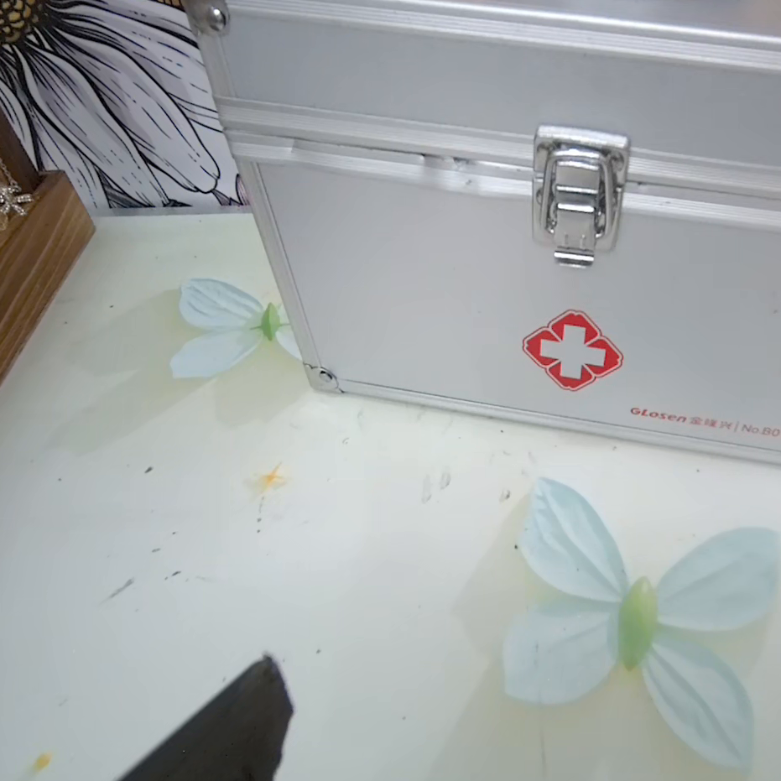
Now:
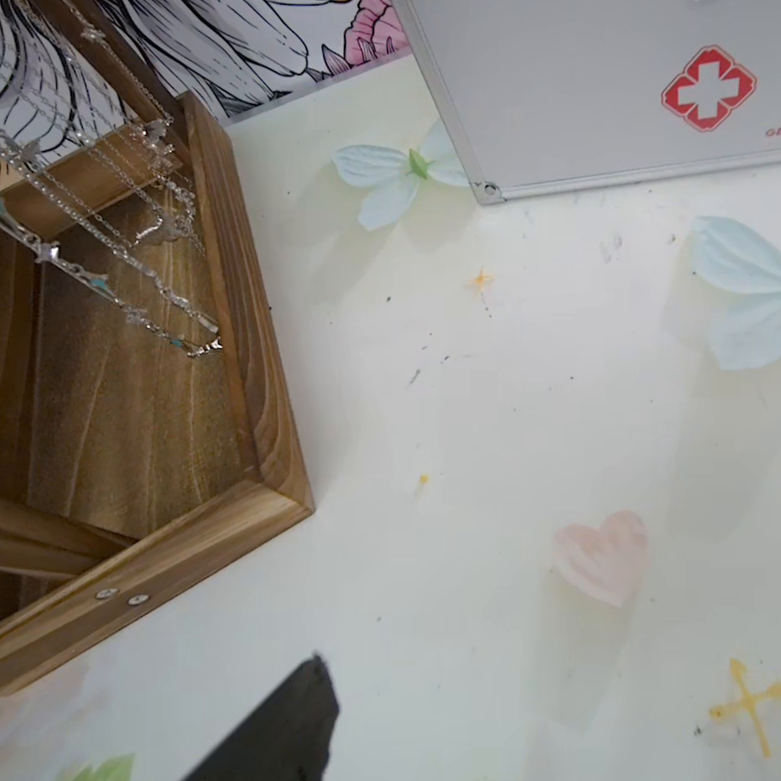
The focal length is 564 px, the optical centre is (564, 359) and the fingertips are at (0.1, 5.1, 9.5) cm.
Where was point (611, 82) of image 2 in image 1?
[470, 313]
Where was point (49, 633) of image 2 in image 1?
out of view
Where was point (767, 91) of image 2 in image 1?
[634, 371]
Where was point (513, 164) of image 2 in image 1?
[355, 358]
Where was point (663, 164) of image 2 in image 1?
[520, 408]
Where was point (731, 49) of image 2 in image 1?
[598, 320]
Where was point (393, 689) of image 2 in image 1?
out of view
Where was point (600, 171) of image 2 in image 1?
[450, 394]
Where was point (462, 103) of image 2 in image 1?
[303, 279]
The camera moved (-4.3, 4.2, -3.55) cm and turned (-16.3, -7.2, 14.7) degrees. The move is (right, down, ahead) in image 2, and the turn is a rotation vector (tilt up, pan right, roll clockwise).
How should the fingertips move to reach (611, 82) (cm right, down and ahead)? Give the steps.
Same point in image 1: (470, 313)
Lens distortion: small
Corrected for the turn = (470, 313) rotated by (16.3, 7.2, -14.7) degrees = (508, 165)
Shift in x = 508 - 611 = -103 px
Pixels from centre = 508 - 564 = -56 px
Depth = (focal length * move right - pixels from centre * move ahead) / shift = (564 * (-4.3) - (-56) * (-3.55)) / (-103) = (-2425.2 - 198.8) / (-103) = -2624 / (-103) = 25.5 cm
Right of the camera ≈ 2.2 cm
Down from the camera ≈ -11.7 cm
Offset = (right, down, depth) - fingertips = (2.2, -11.7, 25.5) - (0.1, 5.1, 9.5) = (2.1, -16.8, 16.0) cm
Between the fingers? no
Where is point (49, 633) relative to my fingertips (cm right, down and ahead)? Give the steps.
Same point in image 1: out of view, so can't triangulate
Depth ≈ 22.8 cm
Right of the camera ≈ -20.9 cm
Down from the camera ≈ 10.3 cm
Offset = (right, down, depth) - fingertips = (-20.9, 10.3, 22.8) - (0.1, 5.1, 9.5) = (-21.0, 5.2, 13.3) cm
Between the fingers? no
